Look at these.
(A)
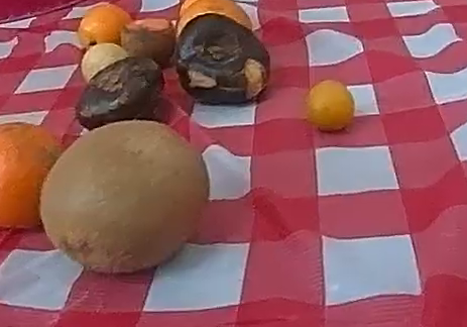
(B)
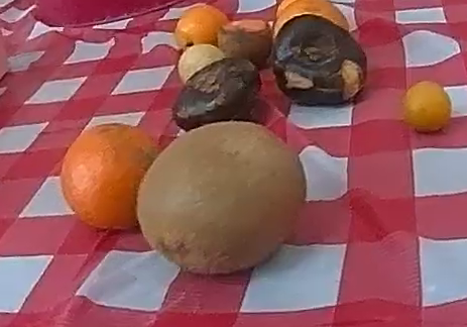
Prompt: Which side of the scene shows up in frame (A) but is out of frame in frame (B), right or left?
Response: right

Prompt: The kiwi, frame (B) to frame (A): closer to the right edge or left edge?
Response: left edge

